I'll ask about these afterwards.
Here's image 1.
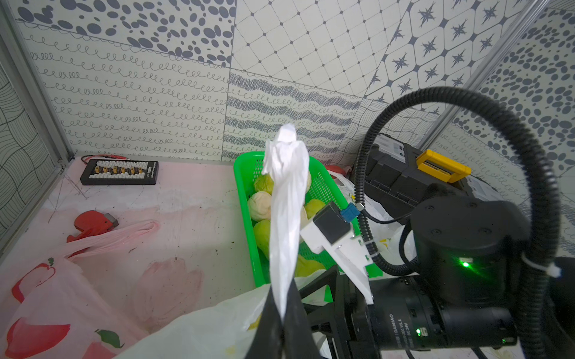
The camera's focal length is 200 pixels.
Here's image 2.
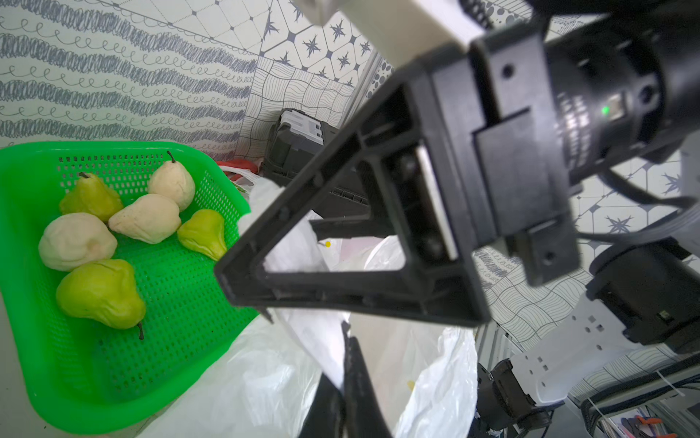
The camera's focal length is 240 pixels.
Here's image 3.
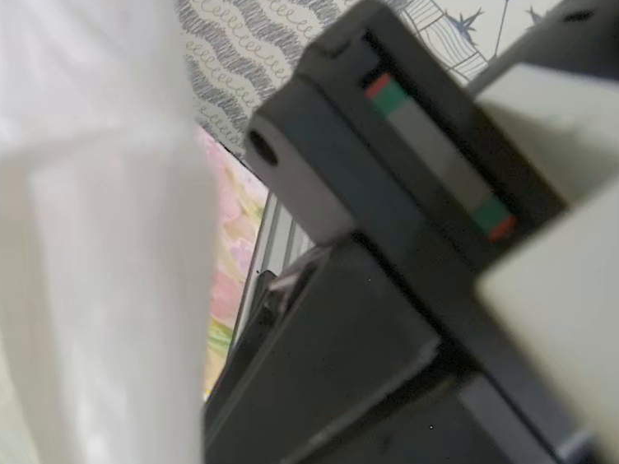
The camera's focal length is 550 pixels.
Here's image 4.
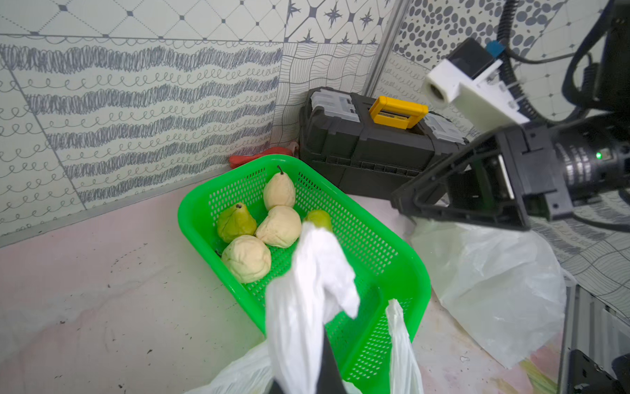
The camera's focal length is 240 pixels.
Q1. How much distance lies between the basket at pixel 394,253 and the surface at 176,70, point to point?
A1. 18.9 inches

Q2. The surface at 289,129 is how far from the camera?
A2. 26.9 inches

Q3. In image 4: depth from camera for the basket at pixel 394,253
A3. 17.0 inches

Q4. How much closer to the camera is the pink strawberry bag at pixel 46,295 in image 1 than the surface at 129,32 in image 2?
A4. 5.6 inches

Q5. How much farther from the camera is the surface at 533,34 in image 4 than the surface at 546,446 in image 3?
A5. 16.4 inches

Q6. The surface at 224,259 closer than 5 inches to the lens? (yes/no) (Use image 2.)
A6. yes

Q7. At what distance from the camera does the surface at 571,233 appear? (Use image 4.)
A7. 23.4 inches

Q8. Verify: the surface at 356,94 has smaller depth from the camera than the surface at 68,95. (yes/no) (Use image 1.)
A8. no

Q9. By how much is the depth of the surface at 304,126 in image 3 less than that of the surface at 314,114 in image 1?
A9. 21.2 inches

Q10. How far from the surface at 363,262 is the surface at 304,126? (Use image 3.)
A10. 0.9 inches

